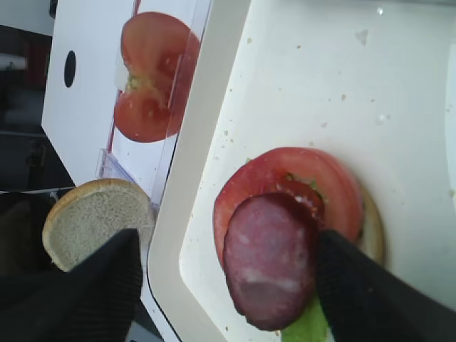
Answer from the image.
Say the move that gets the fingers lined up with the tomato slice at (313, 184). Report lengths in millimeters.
right by 39, up by 6
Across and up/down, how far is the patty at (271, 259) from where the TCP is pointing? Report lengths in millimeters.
right by 18, down by 18
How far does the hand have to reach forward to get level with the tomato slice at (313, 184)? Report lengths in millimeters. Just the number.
44
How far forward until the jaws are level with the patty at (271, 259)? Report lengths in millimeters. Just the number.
22
